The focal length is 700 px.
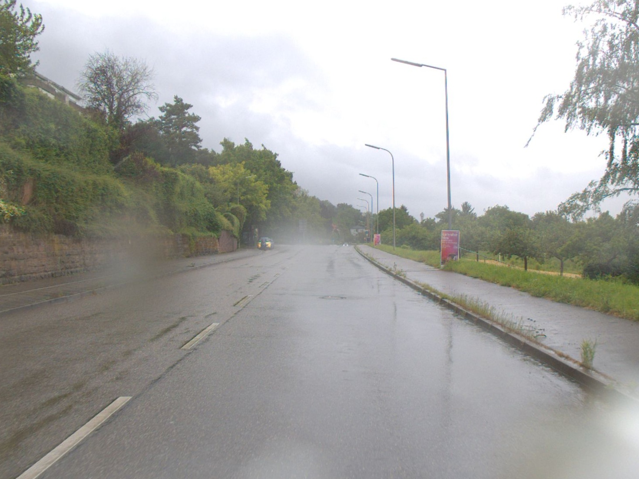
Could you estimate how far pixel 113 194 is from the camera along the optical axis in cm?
3385

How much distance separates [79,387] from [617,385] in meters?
5.40

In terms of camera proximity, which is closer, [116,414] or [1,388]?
[116,414]

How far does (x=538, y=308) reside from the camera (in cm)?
1358

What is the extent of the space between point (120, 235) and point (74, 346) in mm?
22647

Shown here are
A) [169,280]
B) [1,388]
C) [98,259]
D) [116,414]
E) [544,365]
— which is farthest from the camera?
[98,259]

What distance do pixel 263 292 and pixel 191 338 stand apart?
8.79m

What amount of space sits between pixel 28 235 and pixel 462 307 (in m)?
14.5

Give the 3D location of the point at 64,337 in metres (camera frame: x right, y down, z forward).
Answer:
(-3.96, 1.44, 11.01)

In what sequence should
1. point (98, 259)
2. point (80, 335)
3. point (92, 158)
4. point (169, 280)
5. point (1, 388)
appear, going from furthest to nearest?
point (92, 158) → point (98, 259) → point (169, 280) → point (80, 335) → point (1, 388)

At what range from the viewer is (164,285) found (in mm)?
23042

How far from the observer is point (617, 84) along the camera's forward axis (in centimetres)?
2300

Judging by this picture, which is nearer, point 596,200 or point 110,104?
point 596,200

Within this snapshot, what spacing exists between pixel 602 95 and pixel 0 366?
62.4 feet

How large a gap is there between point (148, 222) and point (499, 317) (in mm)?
30194

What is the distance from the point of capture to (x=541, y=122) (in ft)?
77.4

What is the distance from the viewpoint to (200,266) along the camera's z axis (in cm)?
3538

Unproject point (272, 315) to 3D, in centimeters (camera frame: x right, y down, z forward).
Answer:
(-94, 144, 1405)

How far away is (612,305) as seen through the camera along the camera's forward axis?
12.7m

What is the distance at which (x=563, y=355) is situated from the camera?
28.4 feet

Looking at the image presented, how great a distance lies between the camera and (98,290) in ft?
63.4

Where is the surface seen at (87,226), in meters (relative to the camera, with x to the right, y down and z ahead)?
(-9.47, -0.51, 29.04)

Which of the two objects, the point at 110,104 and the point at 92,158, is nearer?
the point at 92,158
